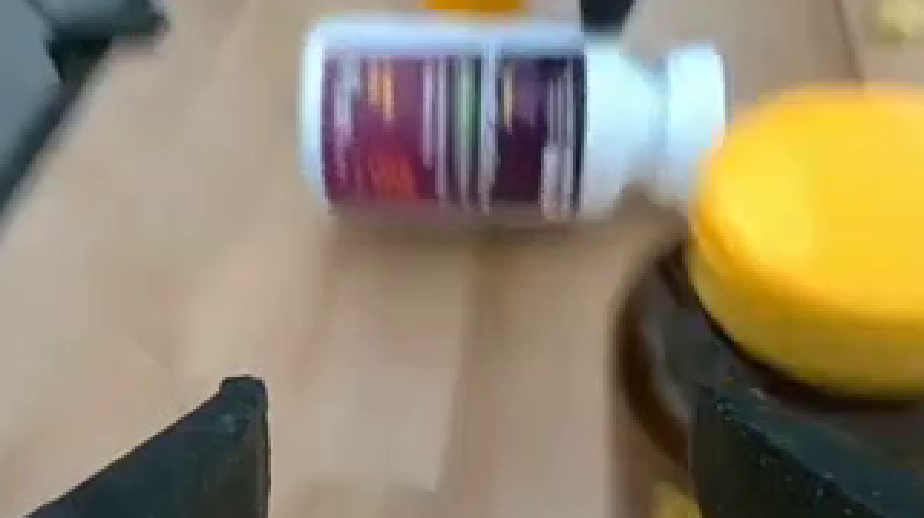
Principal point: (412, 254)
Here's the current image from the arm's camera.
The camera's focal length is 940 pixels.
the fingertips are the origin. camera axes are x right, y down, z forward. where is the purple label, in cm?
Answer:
0.3, -5.6, 16.6
